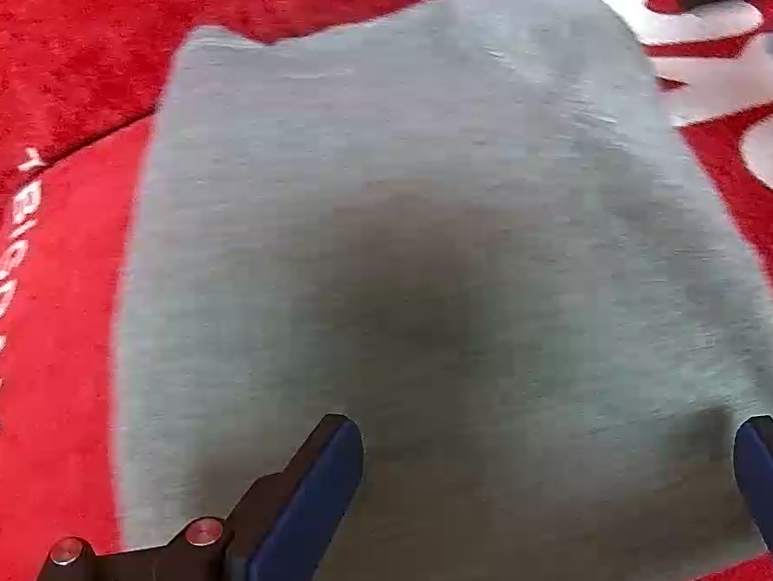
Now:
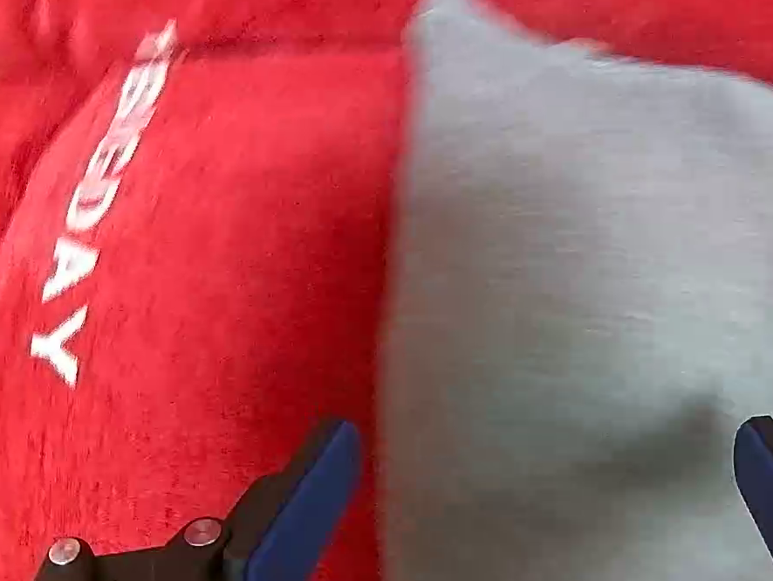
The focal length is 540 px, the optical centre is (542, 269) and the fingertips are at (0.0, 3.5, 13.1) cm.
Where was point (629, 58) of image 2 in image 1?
[365, 21]
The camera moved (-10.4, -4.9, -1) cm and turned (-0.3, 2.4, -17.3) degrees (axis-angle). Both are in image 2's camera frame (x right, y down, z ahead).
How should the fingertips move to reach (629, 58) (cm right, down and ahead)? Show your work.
Same point in image 1: (365, 21)
Lens distortion: too large to triangulate
Estimated depth ~ 27.6 cm
Right of the camera ~ 4.8 cm
Down from the camera ~ -11.5 cm
Offset = (right, down, depth) - fingertips = (4.8, -11.5, 27.6) - (0.0, 3.5, 13.1) = (4.8, -15.0, 14.5) cm
If I closed now, would that point be between the fingertips? no
